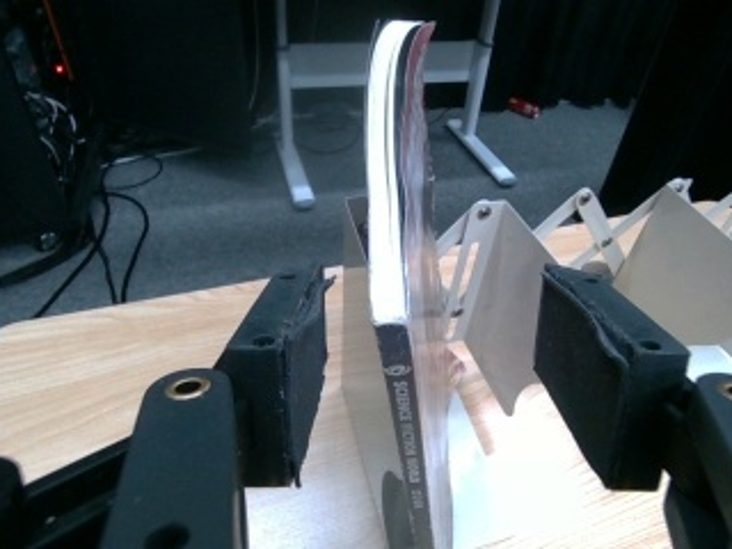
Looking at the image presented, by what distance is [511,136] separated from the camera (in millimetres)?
2151

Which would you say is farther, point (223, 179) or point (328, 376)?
point (223, 179)

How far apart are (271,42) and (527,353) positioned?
5.595 feet

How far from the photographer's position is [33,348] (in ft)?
1.29

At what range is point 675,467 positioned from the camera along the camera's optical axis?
6.9 centimetres

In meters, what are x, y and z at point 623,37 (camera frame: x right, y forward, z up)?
(1.196, 2.247, 1.100)

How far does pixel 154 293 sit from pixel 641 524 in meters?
1.25

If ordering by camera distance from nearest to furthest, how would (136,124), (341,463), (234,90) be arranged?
(341,463) < (234,90) < (136,124)

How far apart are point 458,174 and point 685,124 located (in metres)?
0.77

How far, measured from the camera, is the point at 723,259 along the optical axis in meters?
0.30

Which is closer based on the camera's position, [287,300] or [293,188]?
[287,300]

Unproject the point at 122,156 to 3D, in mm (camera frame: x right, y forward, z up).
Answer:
(-859, 1781, 416)

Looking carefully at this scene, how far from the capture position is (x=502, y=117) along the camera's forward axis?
2.27 m

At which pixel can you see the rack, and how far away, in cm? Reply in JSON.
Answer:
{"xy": [701, 275], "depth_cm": 32.3}

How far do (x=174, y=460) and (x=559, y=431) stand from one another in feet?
1.19

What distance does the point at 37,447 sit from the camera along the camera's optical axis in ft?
1.10

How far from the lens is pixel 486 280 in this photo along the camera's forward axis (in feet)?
1.12

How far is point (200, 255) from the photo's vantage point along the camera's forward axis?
144.5 centimetres
